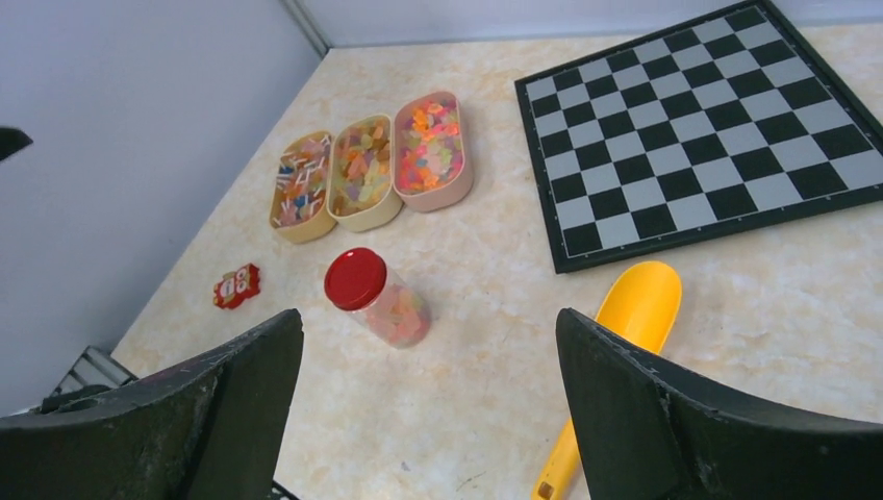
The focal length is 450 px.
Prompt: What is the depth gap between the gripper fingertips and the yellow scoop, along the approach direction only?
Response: 14 centimeters

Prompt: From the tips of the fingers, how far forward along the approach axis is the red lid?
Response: 19 centimeters

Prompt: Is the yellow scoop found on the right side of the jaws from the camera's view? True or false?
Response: true

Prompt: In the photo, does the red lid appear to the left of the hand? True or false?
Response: true

